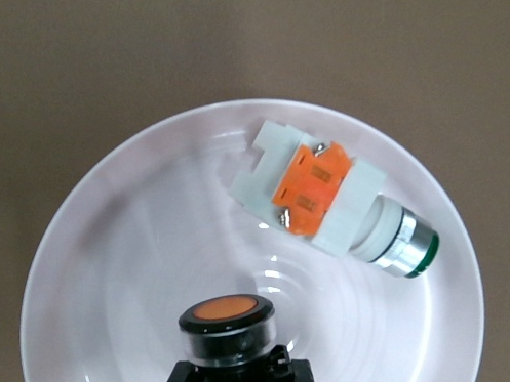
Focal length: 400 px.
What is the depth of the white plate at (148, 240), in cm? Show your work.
True size ~ 17.6 cm
Edges: (34, 260), (478, 272)
Size in the image = sqrt((478 - 34)**2 + (272 - 260)**2) = 444 px
Distance from the camera = focal length * true size / size in the image = 400 * 17.6 / 444 = 15.9 cm
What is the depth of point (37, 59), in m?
0.153
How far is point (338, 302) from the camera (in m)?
0.175
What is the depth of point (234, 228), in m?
0.166
